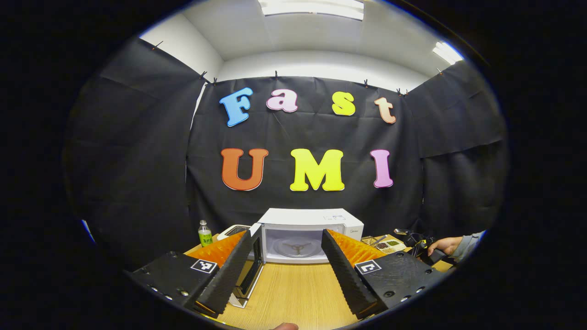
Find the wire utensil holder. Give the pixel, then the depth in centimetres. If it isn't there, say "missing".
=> missing
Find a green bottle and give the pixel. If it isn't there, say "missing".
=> <205, 233>
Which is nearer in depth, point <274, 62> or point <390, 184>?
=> point <390, 184>
